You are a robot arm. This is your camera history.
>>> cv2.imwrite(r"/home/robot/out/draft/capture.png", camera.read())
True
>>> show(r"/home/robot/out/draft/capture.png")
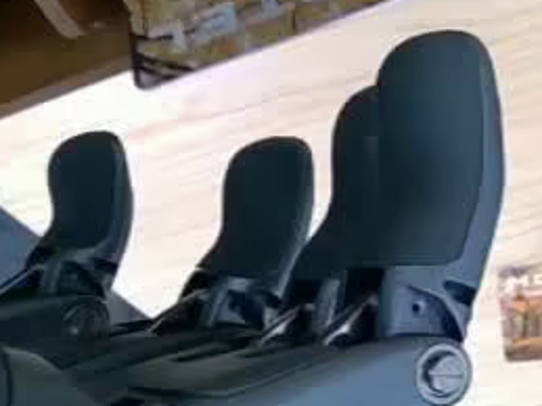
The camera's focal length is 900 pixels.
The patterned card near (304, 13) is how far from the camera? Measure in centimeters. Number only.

17.2

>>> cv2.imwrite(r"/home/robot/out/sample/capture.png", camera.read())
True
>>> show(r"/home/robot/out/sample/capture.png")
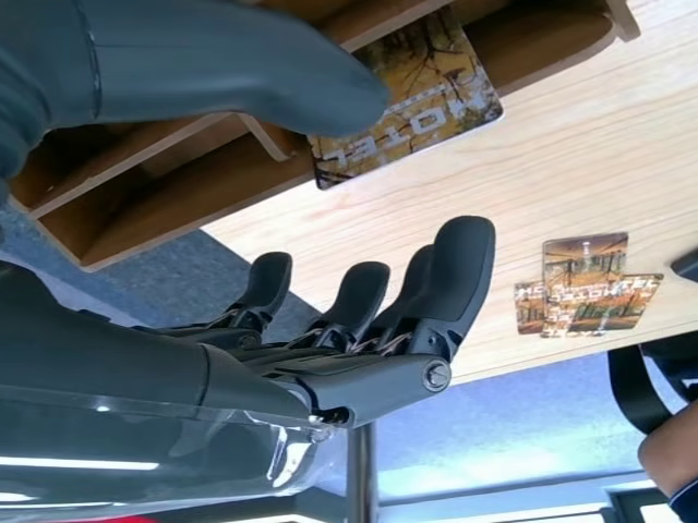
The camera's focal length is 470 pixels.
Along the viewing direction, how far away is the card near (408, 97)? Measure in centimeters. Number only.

15.9

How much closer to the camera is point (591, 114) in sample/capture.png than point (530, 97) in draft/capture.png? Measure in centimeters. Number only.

6.9

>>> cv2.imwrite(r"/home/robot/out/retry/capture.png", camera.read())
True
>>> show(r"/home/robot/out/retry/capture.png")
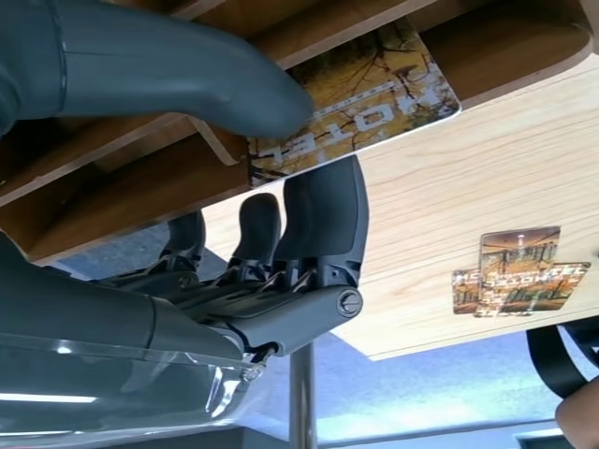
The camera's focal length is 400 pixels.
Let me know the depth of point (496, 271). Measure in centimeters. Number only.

37.8

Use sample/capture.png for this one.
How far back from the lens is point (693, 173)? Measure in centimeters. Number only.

31.3

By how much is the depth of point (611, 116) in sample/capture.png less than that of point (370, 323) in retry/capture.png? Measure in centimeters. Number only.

15.4

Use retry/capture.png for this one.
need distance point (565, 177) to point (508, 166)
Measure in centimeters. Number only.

4.9

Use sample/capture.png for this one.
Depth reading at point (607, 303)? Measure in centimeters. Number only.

42.0

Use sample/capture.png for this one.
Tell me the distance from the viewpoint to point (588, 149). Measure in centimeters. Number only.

29.4

